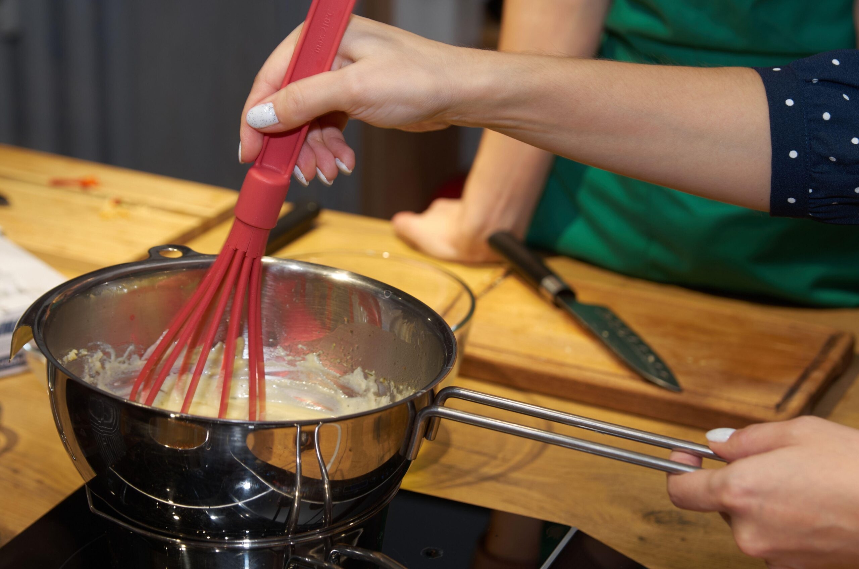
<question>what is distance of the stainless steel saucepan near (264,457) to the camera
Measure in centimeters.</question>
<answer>50.5 cm.</answer>
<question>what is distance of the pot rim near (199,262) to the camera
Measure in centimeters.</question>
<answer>61.6 cm.</answer>
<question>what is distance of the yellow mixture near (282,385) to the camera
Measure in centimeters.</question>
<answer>65.3 cm.</answer>
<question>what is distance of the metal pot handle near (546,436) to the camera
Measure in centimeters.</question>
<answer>50.0 cm.</answer>
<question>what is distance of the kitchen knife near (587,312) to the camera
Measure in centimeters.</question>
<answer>78.8 cm.</answer>
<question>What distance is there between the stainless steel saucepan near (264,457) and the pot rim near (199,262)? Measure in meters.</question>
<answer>Looks like 0.146 m.</answer>
